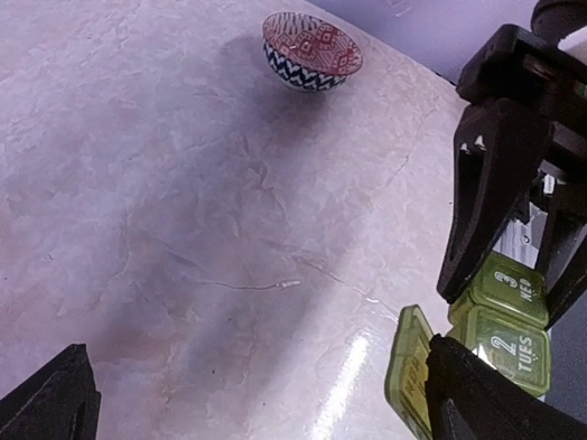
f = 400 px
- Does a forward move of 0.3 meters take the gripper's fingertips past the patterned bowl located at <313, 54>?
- No
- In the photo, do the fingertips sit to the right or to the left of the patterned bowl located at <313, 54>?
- Left
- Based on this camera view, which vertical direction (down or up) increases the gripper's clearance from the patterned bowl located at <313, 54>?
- Down
